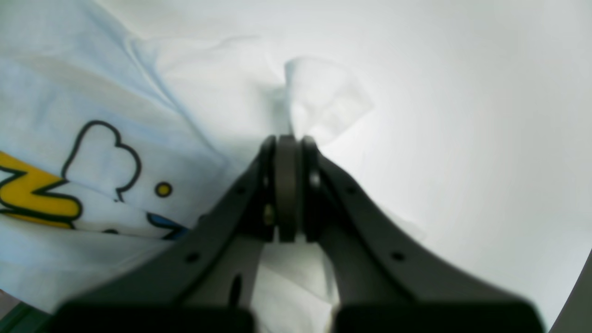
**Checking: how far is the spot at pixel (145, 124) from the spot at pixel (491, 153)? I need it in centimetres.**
24.4 centimetres

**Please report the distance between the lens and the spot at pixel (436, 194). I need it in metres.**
0.200 metres

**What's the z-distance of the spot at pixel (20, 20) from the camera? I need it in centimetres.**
14.2 centimetres

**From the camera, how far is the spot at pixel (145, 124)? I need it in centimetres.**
14.3 centimetres

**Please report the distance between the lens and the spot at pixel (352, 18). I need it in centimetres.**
16.5 centimetres

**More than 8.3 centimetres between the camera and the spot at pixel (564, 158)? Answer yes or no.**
yes

